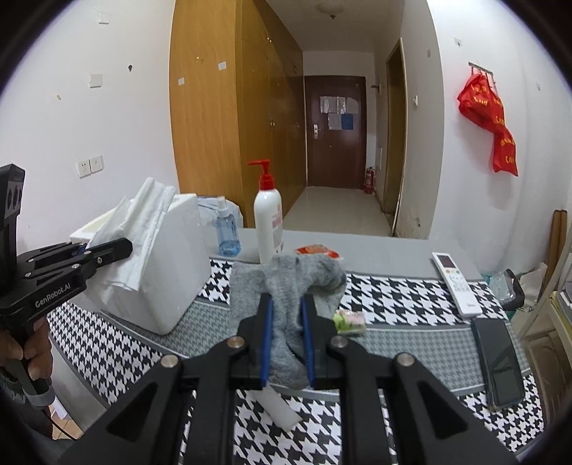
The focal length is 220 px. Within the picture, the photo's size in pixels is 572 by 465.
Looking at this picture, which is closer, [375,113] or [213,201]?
[213,201]

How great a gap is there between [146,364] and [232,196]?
1.415m

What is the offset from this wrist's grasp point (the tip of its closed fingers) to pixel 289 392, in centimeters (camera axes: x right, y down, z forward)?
(0.2, 13.0, 7.4)

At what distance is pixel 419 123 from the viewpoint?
1.222 meters

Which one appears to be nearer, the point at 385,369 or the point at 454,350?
the point at 385,369

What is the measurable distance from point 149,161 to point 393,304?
1.605 metres

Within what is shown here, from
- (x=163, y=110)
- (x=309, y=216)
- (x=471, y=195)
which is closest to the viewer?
(x=471, y=195)

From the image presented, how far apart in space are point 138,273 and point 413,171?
1.863 metres

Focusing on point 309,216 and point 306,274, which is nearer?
point 306,274

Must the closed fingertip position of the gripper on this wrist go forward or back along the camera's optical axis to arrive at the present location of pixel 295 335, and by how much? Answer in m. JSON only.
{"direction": "back", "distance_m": 0.025}

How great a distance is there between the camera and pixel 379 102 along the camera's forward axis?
8.582ft

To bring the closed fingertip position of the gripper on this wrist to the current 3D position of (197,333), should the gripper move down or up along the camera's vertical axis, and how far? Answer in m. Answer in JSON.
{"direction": "down", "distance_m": 0.095}

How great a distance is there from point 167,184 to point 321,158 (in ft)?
9.255

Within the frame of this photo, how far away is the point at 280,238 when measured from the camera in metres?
0.418

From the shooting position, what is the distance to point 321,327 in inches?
3.42

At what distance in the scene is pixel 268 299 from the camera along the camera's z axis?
108mm

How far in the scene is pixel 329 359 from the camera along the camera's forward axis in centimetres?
7.0

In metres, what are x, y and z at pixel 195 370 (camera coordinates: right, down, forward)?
(-0.032, 0.045, 0.063)

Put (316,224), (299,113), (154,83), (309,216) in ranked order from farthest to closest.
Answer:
(299,113) → (309,216) → (316,224) → (154,83)

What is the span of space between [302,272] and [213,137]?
1.522m

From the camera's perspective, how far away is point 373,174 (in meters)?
3.331

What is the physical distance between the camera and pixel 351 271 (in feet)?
1.300

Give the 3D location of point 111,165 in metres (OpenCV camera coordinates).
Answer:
(-1.043, -0.465, 0.932)

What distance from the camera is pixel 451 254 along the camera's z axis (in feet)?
1.388

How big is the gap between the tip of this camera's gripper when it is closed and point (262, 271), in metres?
0.025

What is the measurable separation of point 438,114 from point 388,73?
1.582 m

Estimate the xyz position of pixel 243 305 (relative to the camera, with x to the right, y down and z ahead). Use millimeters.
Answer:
(-26, 37, 125)
